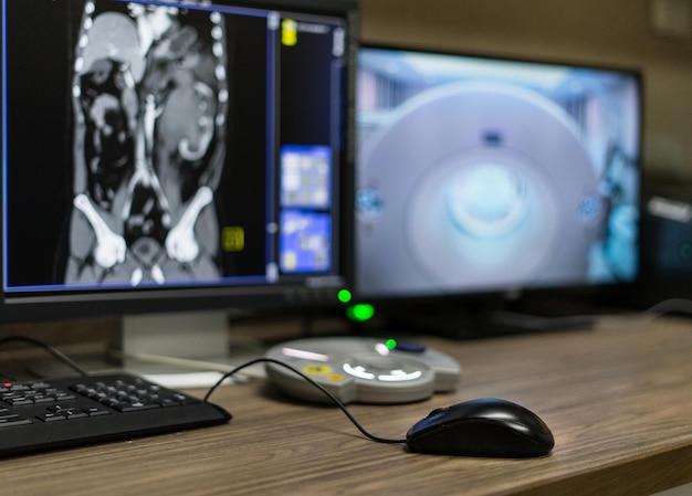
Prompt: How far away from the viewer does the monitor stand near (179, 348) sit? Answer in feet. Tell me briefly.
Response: Looks like 5.2 feet.

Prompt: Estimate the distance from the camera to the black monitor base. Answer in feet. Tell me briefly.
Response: Approximately 6.1 feet.

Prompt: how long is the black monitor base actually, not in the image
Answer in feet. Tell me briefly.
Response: 0.9 feet, roughly.

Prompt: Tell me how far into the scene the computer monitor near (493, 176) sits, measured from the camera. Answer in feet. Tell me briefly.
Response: Close to 6.2 feet.

